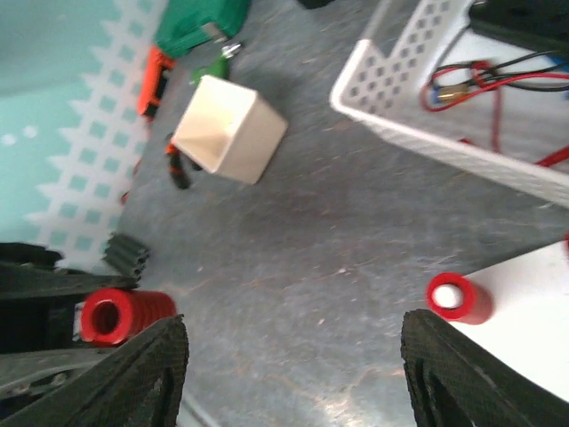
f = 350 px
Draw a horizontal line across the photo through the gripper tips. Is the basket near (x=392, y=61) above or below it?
Above.

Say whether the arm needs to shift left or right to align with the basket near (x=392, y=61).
Right.

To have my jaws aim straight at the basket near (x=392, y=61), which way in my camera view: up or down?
Up.

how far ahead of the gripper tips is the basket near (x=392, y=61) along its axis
Around 272 millimetres.

